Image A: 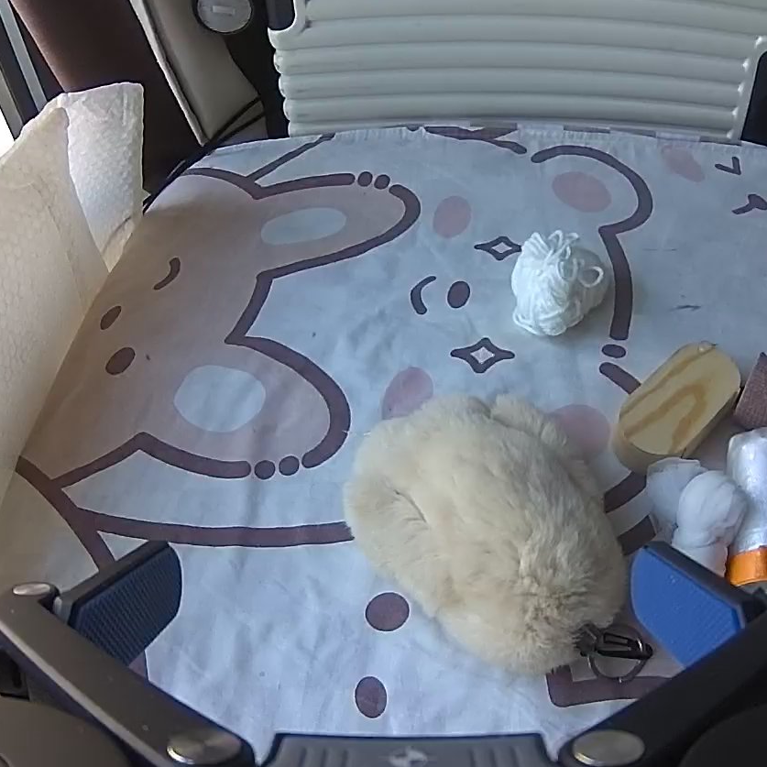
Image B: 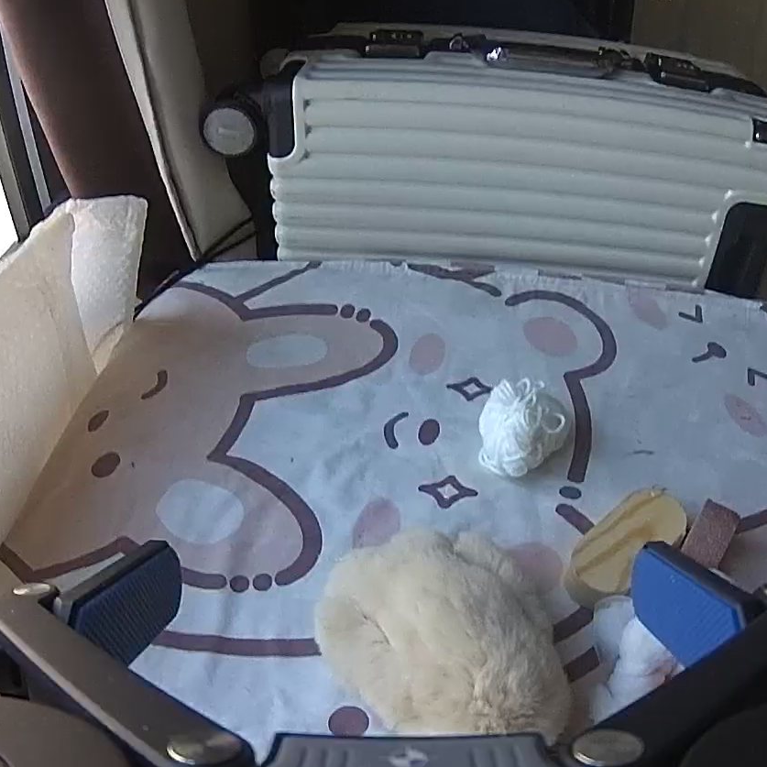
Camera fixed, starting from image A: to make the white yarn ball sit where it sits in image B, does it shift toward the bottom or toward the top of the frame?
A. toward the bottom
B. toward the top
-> A
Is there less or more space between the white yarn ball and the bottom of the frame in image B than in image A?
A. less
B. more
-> A
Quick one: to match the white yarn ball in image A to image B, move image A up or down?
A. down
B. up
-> A
